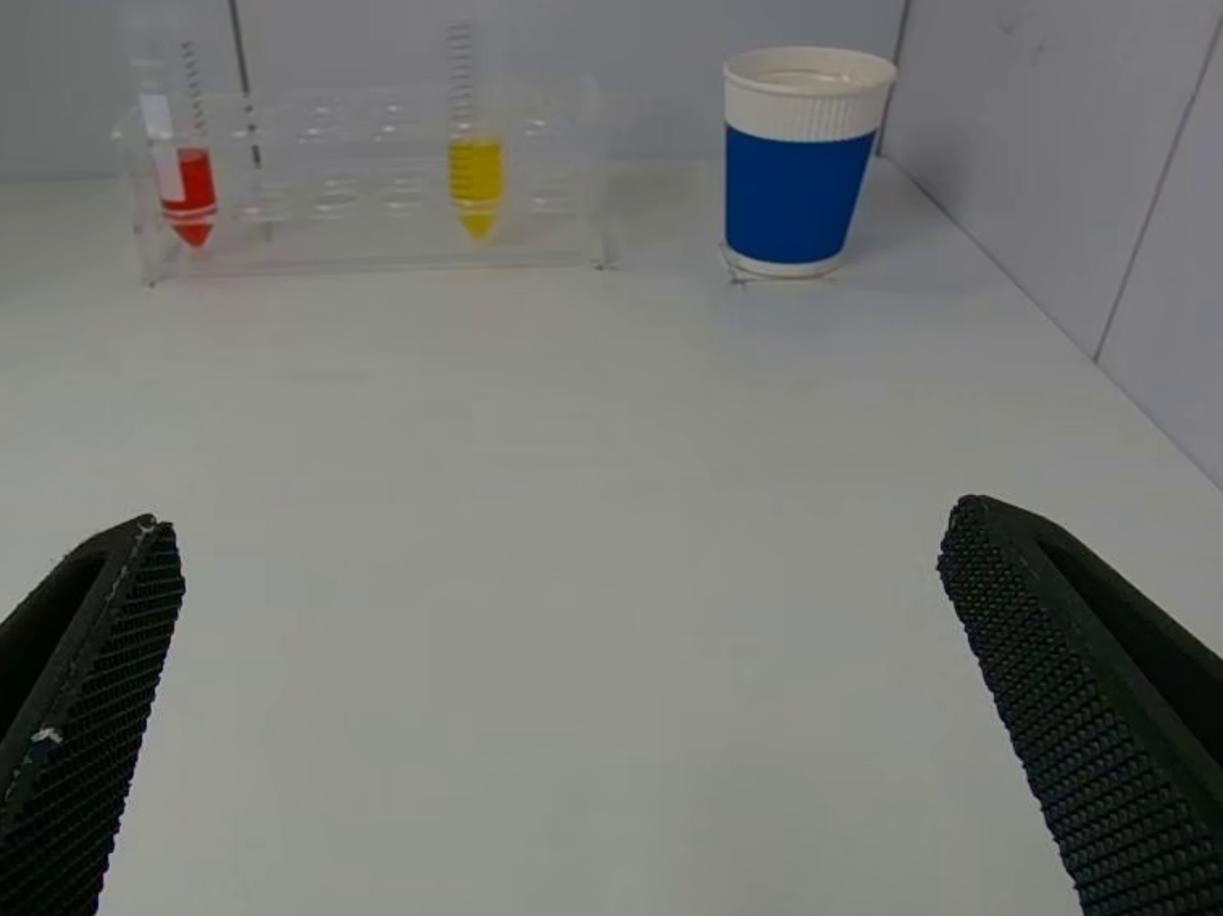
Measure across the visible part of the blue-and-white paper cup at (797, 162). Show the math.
Physical span ≈ 6.3 cm
Endpoints: (726, 162), (867, 162)
Apparent span = 867 - 726 = 141 px
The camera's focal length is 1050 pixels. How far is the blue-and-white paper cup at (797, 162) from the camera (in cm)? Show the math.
Depth = focal length × physical span / apparent span = 1050 × 6.3 / 141 = 46.9 cm
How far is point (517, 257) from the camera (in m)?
0.538
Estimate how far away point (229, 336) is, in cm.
48.9
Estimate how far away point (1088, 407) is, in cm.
41.8
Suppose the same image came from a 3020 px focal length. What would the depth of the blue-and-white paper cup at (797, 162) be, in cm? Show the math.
Depth = focal length × physical span / apparent span = 3020 × 6.3 / 141 = 134.9 cm
